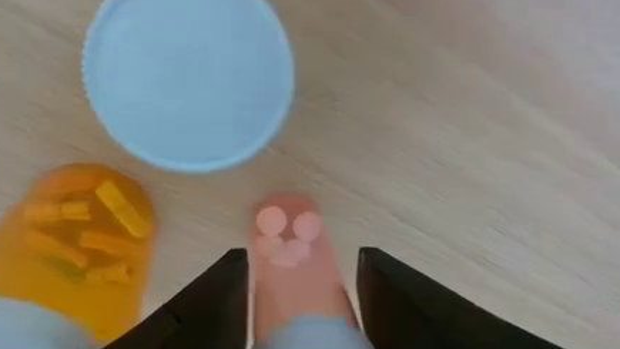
### The surface at (x=225, y=126) is how far from the camera?
0.060 m.

### am i right that the surface at (x=446, y=84) is further from camera than the surface at (x=425, y=251)
Yes or no?
No.

### Estimate depth: the surface at (x=596, y=264).
0.168 m.

### depth of the surface at (x=9, y=67)
0.108 m.

### How far apart are the surface at (x=225, y=126) and the surface at (x=482, y=232) in real space, point to point?
0.119 m.

### Does the surface at (x=37, y=91) appear deeper in the image than the surface at (x=482, y=232)? Yes or no?
No.

### The surface at (x=9, y=67) and the surface at (x=425, y=251): distance?
0.133 m.

### How far do you reckon the surface at (x=37, y=91) is from the surface at (x=596, y=264)?
0.185 m.

